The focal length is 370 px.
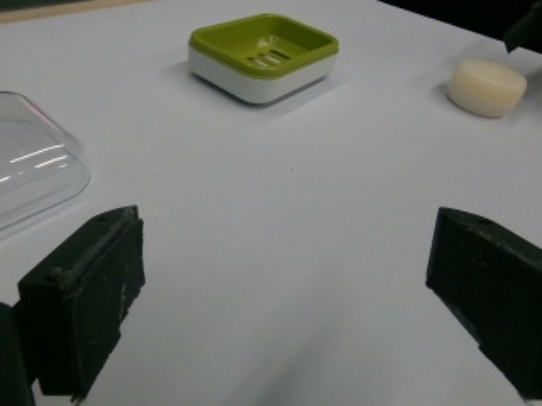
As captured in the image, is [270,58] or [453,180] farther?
[270,58]

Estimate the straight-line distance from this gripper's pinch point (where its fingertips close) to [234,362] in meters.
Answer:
0.08

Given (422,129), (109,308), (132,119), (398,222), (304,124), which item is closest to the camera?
(109,308)

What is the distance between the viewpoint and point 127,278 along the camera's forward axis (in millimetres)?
85

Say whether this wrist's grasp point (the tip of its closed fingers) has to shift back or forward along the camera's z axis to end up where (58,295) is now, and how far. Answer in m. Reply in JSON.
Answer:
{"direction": "back", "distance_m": 0.053}

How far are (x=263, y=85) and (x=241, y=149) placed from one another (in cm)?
6.5

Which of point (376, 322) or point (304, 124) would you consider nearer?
point (376, 322)

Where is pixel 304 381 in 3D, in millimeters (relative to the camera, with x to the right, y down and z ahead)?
(14, 79, 163)

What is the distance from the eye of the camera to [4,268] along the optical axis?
0.17m

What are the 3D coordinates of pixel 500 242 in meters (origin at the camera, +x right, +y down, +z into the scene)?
(0.049, 0.008, 0.080)

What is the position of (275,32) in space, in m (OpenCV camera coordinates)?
(0.004, -0.182, 0.392)

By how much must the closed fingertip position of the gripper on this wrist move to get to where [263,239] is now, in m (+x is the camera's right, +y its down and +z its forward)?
(-0.009, 0.014, 0.102)

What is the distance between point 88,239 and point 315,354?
0.13m

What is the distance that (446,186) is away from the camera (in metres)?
0.28

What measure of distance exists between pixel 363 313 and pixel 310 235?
0.06 m

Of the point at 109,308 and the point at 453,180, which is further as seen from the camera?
the point at 453,180

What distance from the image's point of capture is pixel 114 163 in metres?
0.24

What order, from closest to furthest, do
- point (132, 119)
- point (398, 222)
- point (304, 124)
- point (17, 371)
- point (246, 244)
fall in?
point (17, 371), point (246, 244), point (398, 222), point (132, 119), point (304, 124)

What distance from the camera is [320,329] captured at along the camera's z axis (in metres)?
0.18

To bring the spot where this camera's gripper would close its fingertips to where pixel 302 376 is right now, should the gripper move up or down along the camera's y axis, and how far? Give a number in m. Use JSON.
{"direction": "down", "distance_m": 0.070}

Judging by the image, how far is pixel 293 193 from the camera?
0.25m

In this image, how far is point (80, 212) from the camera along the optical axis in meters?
0.20

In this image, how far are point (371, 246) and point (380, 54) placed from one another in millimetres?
318

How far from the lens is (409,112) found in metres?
0.36

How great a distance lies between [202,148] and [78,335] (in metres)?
0.21

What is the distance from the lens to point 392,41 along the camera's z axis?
0.50 m

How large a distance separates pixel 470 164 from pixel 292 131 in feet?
0.50
